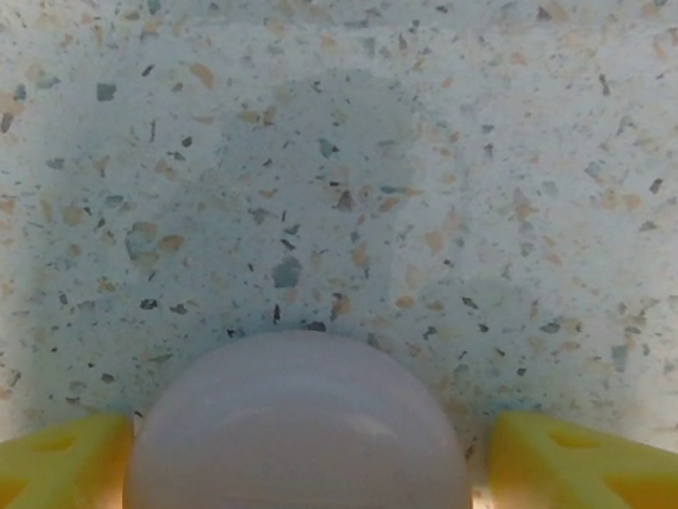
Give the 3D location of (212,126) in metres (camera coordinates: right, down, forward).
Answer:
(-0.019, -0.019, 0.086)

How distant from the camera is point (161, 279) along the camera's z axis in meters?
0.090

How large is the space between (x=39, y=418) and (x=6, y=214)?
34mm

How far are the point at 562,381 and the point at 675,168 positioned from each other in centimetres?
3.7

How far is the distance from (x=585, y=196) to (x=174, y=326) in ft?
0.220

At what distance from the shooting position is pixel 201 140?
0.086 metres

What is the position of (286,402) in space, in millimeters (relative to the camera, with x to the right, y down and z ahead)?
(-7, 18, 72)

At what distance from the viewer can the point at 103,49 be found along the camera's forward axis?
83mm

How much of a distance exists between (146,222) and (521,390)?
0.065 metres

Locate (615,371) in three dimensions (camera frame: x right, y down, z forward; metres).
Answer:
(0.044, 0.019, 0.096)

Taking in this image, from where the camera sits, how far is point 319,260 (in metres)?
0.090

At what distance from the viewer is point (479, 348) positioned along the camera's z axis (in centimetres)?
9.4

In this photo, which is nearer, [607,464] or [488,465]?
[607,464]

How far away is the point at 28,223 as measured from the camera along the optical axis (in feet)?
0.285

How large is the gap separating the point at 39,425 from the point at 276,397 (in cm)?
4.8

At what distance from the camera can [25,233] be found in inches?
3.43

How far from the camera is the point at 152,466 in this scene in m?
0.075

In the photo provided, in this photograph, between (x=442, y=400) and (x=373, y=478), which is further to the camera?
(x=442, y=400)

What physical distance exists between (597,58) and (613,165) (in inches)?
0.64

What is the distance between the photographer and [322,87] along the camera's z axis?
85 millimetres
